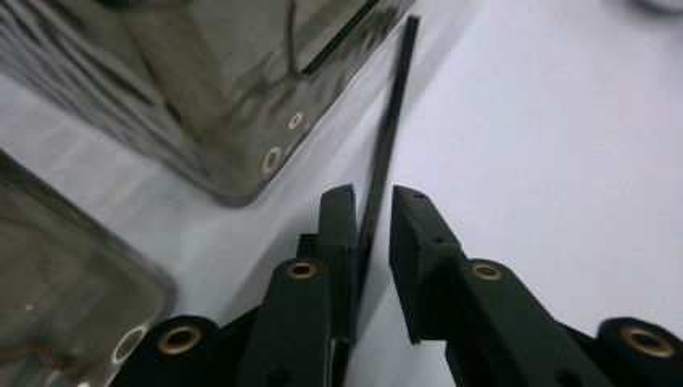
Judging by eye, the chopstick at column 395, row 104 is 6 in from the camera.
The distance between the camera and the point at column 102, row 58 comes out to 3 in.
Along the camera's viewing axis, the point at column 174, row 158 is 4 in out.
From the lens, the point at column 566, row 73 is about 6 in away.
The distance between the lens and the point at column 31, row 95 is 5 in.
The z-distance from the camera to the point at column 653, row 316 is 4 in.
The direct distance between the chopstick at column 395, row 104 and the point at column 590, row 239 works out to 3 in.
